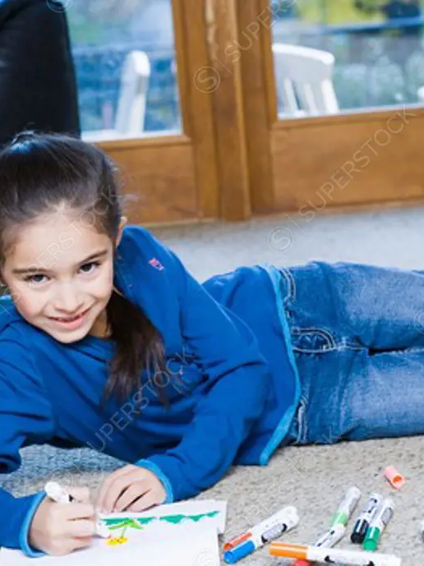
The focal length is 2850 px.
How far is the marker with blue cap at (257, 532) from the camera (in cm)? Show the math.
Opposite edges: (223, 557), (297, 511)
True size parallel to the image plane ≈ 9.6 cm
Size in the image = √((297 − 223)² + (557 − 511)²) = 87 px
Distance = focal length × true size / size in the image = 2850 × 9.6 / 87 = 314.5 cm
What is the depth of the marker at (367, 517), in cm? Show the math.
Opposite edges: (377, 493), (353, 543)
True size parallel to the image plane ≈ 6.0 cm
Size in the image = √((377 − 353)² + (543 − 493)²) = 55 px
Distance = focal length × true size / size in the image = 2850 × 6.0 / 55 = 310.9 cm
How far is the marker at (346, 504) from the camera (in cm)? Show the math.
Opposite edges: (355, 486), (333, 526)
True size parallel to the image plane ≈ 5.1 cm
Size in the image = √((355 − 333)² + (526 − 486)²) = 46 px
Distance = focal length × true size / size in the image = 2850 × 5.1 / 46 = 316.0 cm
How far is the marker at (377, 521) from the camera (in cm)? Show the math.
Opposite edges: (390, 498), (366, 550)
True size parallel to the image plane ≈ 6.2 cm
Size in the image = √((390 − 366)² + (550 − 498)²) = 57 px
Distance = focal length × true size / size in the image = 2850 × 6.2 / 57 = 310.0 cm
